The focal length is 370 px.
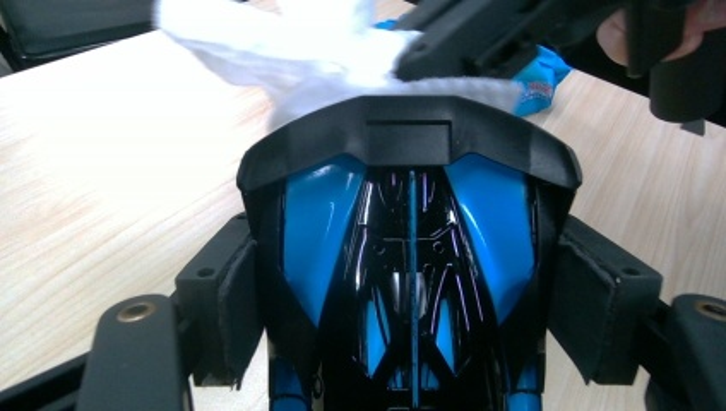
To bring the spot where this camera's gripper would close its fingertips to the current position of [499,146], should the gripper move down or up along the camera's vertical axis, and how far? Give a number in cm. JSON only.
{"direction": "up", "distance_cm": 1.9}

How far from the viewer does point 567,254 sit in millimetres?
73

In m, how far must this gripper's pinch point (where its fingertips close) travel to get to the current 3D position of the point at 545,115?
0.326

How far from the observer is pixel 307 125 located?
7.2 centimetres

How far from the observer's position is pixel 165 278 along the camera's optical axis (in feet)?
0.727

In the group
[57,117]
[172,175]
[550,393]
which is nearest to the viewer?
[550,393]

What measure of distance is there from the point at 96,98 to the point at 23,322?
0.209 m

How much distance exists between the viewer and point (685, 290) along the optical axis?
9.88 inches

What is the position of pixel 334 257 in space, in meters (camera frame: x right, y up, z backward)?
(-0.006, -0.010, -0.073)

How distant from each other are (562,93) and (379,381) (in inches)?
16.67

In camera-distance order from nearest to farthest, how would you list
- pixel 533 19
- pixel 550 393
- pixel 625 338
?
pixel 625 338, pixel 533 19, pixel 550 393

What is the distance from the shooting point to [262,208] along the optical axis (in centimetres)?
7.5

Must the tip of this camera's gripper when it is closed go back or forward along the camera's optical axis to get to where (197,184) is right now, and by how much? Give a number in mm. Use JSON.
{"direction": "forward", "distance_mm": 157}

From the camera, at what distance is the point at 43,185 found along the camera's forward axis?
0.257m

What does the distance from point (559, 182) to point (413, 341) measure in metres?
0.041

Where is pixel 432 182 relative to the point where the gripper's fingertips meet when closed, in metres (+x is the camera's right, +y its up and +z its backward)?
(0.004, 0.012, 0.041)

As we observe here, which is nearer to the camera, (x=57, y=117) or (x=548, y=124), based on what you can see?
(x=57, y=117)

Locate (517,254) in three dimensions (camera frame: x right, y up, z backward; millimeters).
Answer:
(30, -9, -72)

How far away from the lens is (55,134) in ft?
0.953

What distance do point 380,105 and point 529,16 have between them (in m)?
0.047

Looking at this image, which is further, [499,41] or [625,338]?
[499,41]

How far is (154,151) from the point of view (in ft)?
0.945

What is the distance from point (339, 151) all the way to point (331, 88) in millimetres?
29

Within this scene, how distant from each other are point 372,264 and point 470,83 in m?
0.052

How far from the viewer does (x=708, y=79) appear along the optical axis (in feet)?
0.462

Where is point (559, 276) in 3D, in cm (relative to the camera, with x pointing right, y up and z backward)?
(4.0, -1.5, -7.6)

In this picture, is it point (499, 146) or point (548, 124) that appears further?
point (548, 124)
